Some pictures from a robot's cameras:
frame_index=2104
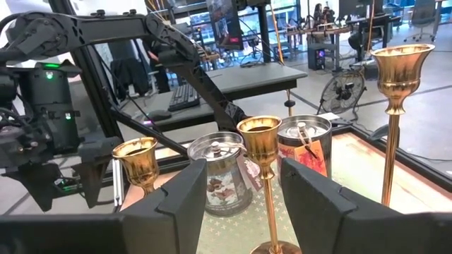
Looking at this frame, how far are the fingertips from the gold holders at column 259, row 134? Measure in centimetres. roughly 5.6cm
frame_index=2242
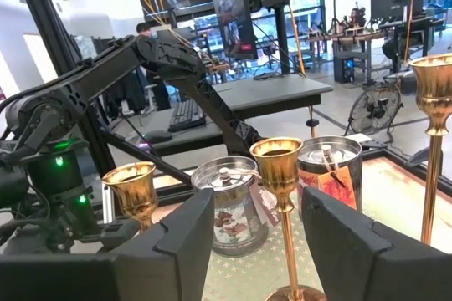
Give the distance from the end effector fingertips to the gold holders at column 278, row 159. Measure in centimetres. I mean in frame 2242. It's 5.9cm.
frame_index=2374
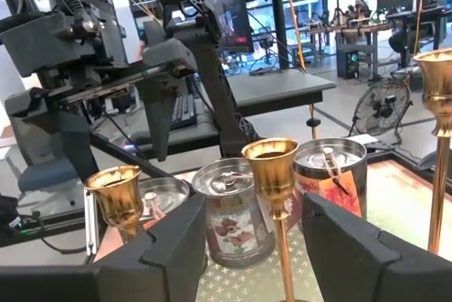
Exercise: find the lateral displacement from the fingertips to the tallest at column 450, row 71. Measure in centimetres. 10.5cm right, roughly.
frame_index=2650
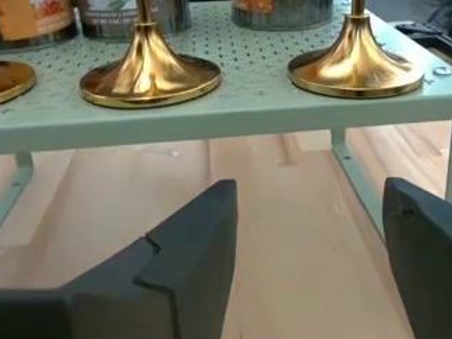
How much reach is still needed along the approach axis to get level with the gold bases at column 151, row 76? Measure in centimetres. 9.7cm in the pointing direction.
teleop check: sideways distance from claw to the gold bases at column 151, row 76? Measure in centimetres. It comes to 6.4cm left.
